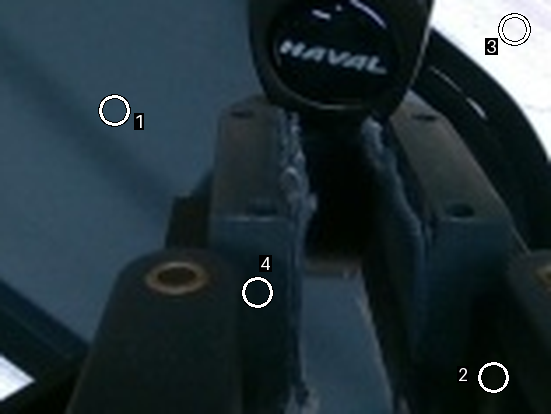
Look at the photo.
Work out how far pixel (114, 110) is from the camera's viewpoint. ~25.3cm
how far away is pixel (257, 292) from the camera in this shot ~7.9cm
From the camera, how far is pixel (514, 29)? ~26.5cm
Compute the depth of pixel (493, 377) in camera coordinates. ~7.6cm
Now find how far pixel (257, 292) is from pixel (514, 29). ~21.7cm
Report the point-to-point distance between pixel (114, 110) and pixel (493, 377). ~19.8cm
